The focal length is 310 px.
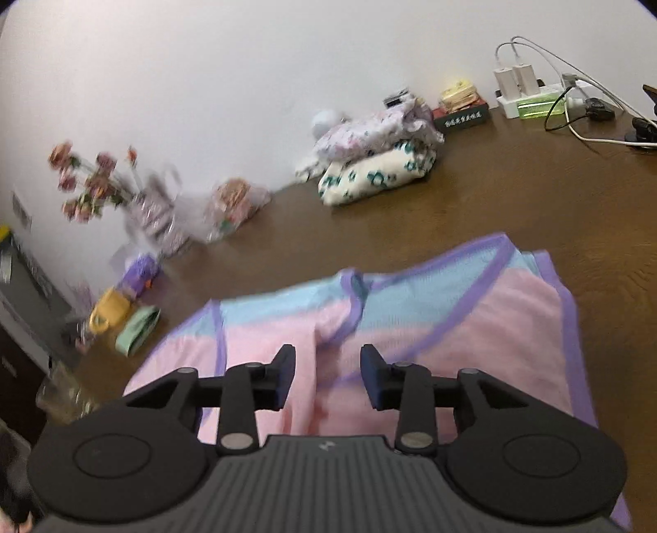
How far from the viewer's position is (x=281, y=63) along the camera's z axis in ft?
1.88

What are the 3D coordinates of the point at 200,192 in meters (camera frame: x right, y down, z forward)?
(-0.399, -0.235, 0.886)

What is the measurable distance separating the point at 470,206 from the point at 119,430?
324 millimetres

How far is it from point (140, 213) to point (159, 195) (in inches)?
3.62

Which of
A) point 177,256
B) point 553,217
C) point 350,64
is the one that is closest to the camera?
point 553,217

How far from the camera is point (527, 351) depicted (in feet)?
0.46

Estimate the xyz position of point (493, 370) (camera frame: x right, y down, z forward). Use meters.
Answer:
(0.092, 0.057, 0.146)

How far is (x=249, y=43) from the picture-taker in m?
0.55

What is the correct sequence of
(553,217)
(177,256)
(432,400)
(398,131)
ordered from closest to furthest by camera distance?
(432,400) < (553,217) < (398,131) < (177,256)

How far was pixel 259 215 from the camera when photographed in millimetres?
676

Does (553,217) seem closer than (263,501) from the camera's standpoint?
No

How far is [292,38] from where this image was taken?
1.727 feet

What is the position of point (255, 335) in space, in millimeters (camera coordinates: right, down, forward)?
(-73, 69, 297)

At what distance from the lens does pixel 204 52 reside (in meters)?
0.58

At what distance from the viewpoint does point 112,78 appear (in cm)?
65.7

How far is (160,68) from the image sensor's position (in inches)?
24.49

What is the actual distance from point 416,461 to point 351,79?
0.68 metres

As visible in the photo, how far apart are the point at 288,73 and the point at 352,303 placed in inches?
23.03

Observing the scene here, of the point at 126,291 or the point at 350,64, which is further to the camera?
the point at 126,291

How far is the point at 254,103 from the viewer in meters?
0.66

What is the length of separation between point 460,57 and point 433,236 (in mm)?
458

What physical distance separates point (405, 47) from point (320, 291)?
0.53 metres

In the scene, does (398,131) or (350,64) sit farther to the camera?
(350,64)
